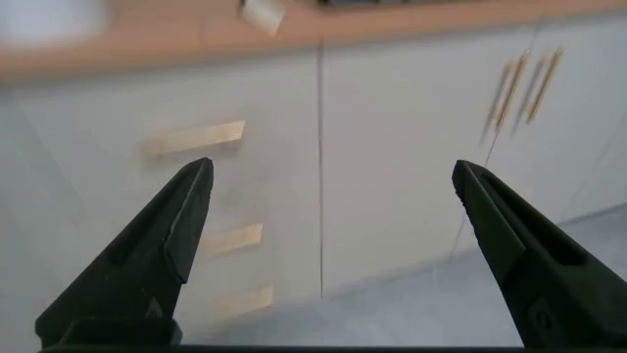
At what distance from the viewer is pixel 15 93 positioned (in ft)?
1.321

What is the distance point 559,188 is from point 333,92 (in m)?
0.924

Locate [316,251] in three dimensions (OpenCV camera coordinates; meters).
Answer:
(0.016, 0.202, 0.851)

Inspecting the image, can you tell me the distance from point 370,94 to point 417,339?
69.1 centimetres

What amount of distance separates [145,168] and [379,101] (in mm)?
437

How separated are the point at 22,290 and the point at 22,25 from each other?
483mm

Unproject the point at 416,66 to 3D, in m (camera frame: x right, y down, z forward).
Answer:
(0.197, -0.203, 0.591)

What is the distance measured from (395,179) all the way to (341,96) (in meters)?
0.294

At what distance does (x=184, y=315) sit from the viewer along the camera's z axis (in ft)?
2.653

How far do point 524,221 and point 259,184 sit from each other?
57.3 cm

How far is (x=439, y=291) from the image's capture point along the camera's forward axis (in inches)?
38.54

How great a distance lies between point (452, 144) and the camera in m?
0.759

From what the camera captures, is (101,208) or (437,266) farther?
(437,266)

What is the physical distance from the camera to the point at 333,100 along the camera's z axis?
0.582 m

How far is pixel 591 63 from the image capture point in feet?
2.243

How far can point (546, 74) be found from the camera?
2.185ft

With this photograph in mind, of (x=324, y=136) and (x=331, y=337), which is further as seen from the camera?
(x=331, y=337)

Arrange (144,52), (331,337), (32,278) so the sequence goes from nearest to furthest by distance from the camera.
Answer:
(144,52) < (32,278) < (331,337)

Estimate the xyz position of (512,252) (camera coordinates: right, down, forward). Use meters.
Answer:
(0.056, 0.021, 0.088)

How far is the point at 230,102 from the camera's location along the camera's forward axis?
515mm

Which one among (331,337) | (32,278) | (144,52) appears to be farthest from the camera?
(331,337)

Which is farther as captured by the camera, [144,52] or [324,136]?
[324,136]

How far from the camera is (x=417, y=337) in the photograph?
2.895 ft
